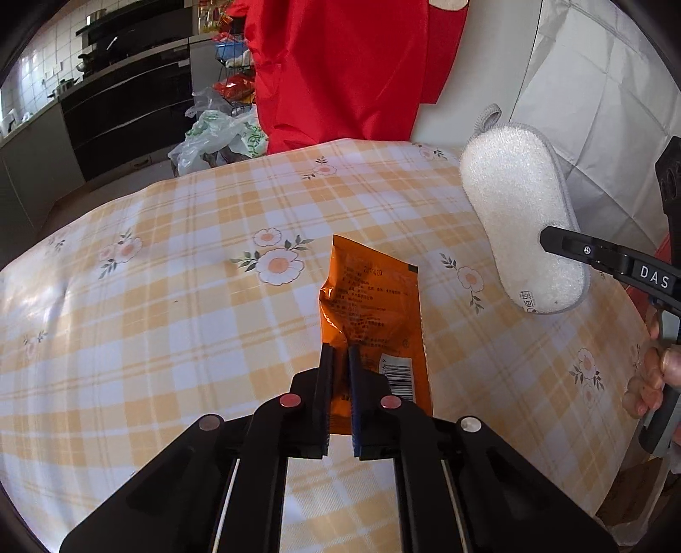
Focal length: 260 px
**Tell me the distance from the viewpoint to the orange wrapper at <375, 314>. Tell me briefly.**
Roughly 14.5 centimeters.

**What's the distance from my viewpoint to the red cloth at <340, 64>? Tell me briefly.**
Somewhere near 25.9 centimeters.

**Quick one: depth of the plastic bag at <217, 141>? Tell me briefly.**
Roughly 76.4 centimeters.

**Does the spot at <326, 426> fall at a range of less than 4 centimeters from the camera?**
Nope.

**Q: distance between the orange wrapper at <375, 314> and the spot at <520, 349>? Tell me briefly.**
Somewhere around 15.2 centimeters.

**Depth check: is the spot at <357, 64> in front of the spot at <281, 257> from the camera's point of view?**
Nope.

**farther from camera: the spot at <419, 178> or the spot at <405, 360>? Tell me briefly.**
Looks like the spot at <419, 178>.

